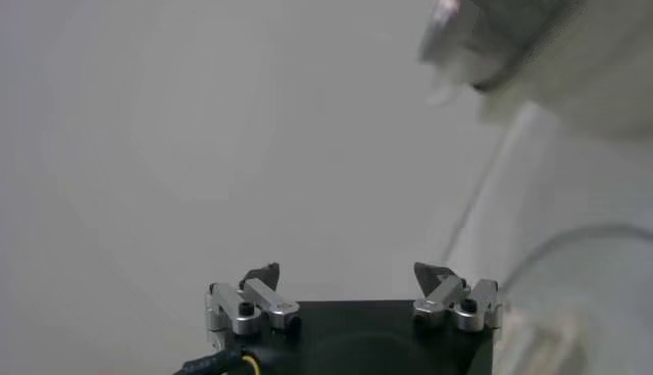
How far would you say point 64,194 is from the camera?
0.69 metres

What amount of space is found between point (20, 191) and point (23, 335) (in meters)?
0.32

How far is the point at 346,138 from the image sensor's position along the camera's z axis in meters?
0.64

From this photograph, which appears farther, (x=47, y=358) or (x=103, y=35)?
(x=47, y=358)

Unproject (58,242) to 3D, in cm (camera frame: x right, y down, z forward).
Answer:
(-57.6, 10.9, 70.4)

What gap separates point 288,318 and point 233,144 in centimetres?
54.7

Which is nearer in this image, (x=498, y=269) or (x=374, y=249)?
(x=498, y=269)

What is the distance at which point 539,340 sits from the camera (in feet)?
0.95

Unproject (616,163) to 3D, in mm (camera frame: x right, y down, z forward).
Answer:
(299, -28, 345)

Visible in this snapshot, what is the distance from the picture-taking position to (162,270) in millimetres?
694

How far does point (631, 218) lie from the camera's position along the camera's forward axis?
301mm

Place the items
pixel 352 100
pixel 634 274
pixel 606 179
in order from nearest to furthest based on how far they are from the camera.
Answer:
pixel 634 274 < pixel 606 179 < pixel 352 100

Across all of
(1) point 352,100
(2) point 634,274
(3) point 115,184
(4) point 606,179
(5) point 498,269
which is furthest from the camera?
(3) point 115,184

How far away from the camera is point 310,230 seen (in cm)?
66.2

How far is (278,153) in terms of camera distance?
0.65 meters

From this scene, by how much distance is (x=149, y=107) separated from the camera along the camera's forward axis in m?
0.66

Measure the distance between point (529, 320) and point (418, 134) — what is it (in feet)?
1.29

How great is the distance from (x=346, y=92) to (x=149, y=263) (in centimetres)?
53.2

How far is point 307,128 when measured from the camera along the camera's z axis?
64.1cm

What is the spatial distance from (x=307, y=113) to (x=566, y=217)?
442mm

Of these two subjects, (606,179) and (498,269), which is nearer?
(606,179)

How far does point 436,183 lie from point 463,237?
0.367 ft

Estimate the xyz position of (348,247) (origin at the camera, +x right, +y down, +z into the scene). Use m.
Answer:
(0.037, 0.111, 0.659)
